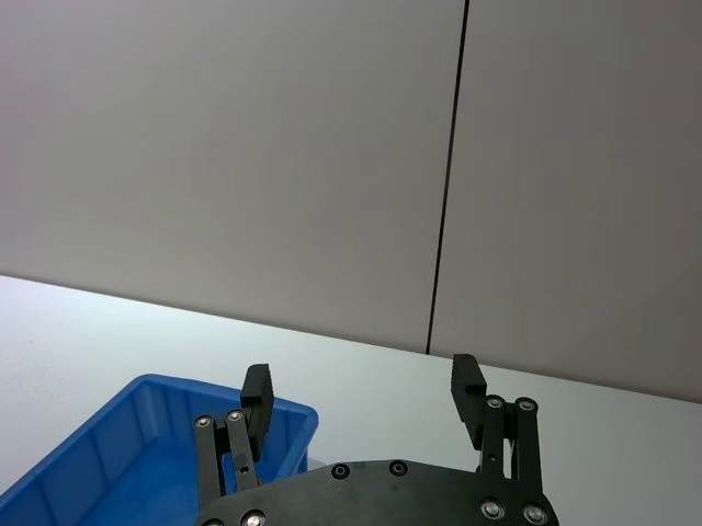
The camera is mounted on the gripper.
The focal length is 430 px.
Where along the depth axis is the spot at (228, 333), counting from the camera?
Answer: 23.9 inches
How much extra distance from the camera does the spot at (177, 116) have compared with the spot at (349, 64)?
Answer: 3.2 inches
Depth of the spot at (37, 205) minus depth of the spot at (360, 269)?
Answer: 4.8 inches
What depth does the camera see the spot at (86, 197) at?
Answer: 25.5 inches
Guess how far the spot at (86, 172) is from the lens.
Answer: 24.8 inches
